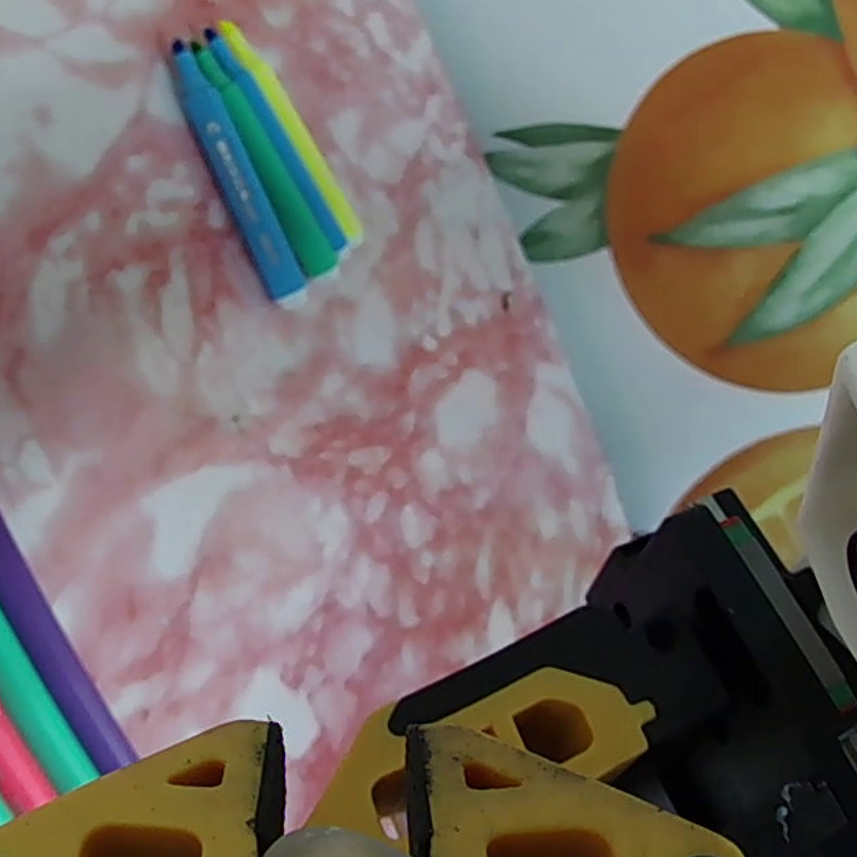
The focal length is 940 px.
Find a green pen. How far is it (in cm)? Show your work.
Position in the image: (295, 218)
Endpoints: (210, 49), (324, 273)
Size in pixels = √((324 - 210)² + (273 - 49)²) = 251 px
Physical size ≈ 11.1 cm
Distance from the camera = focal length · physical size / size in pixels = 940 · 11.1 / 251 = 41.6 cm
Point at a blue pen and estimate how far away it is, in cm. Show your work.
Position in the image: (204, 115)
Endpoints: (172, 46), (295, 304)
Size in pixels = √((295 - 172)² + (304 - 46)²) = 286 px
Physical size ≈ 12.0 cm
Distance from the camera = focal length · physical size / size in pixels = 940 · 12.0 / 286 = 39.4 cm
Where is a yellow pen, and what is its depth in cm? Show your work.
Position in the image: (252, 62)
Endpoints: (227, 21), (361, 238)
Size in pixels = √((361 - 227)² + (238 - 21)²) = 255 px
Physical size ≈ 11.9 cm
Distance from the camera = focal length · physical size / size in pixels = 940 · 11.9 / 255 = 43.9 cm
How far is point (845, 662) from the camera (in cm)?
12.2
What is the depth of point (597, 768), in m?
0.118
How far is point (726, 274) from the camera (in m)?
0.634
